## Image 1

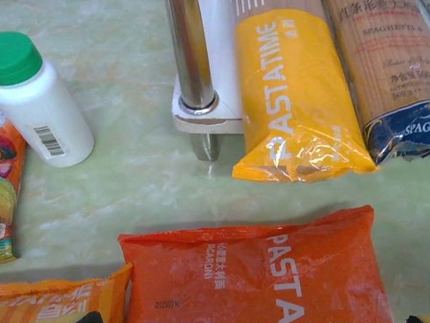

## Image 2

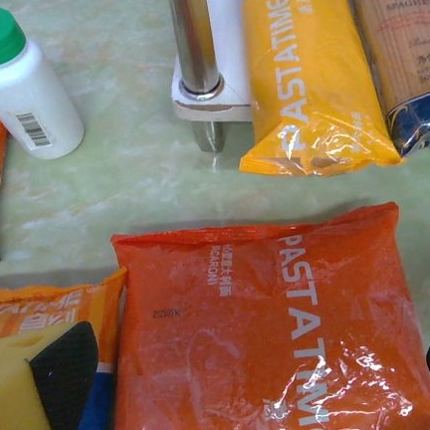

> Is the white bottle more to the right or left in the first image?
Left
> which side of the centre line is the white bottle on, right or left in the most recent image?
Left
